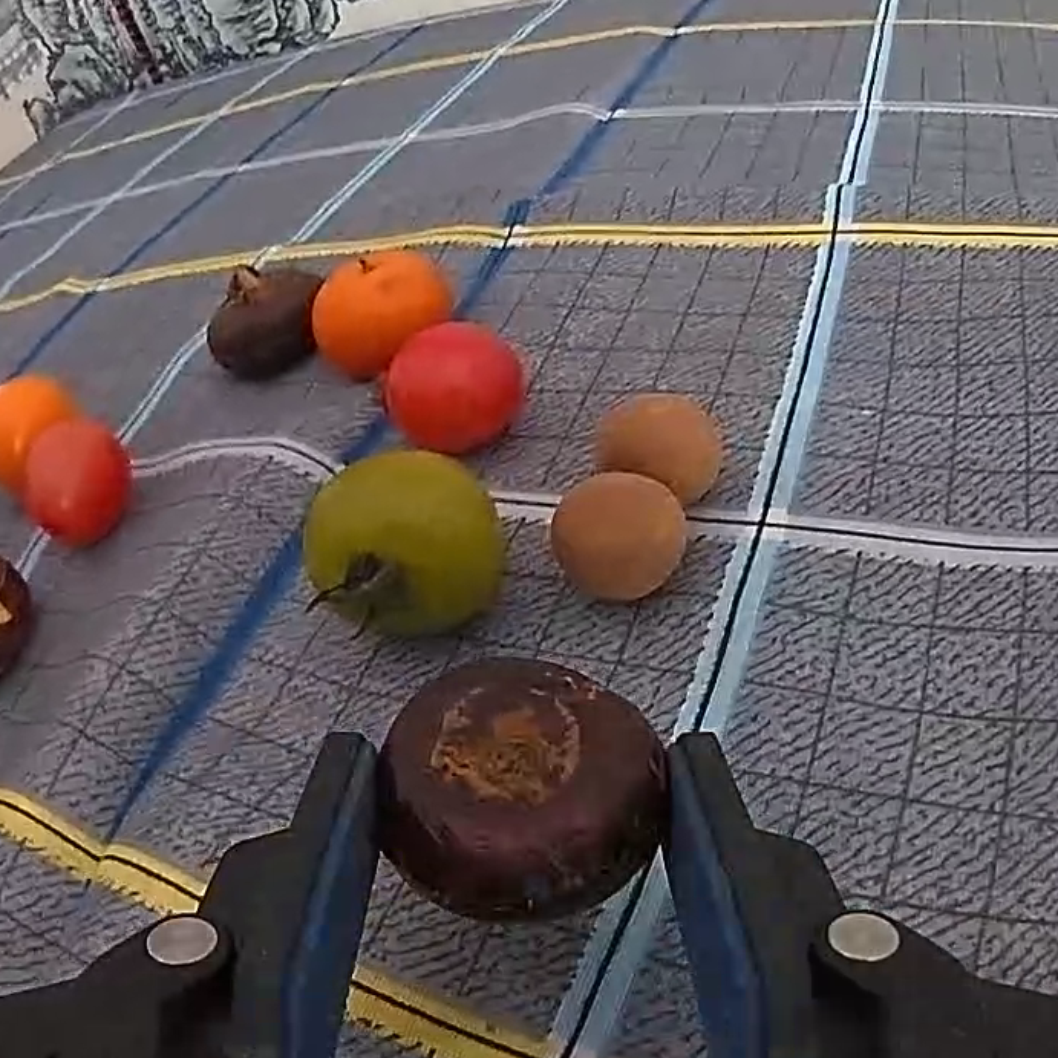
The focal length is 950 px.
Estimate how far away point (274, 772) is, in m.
0.168
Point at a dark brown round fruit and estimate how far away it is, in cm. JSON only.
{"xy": [529, 781], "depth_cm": 10.9}
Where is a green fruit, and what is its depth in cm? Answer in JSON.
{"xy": [401, 533], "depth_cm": 16.6}
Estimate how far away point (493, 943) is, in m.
0.137
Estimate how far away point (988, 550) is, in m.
0.160
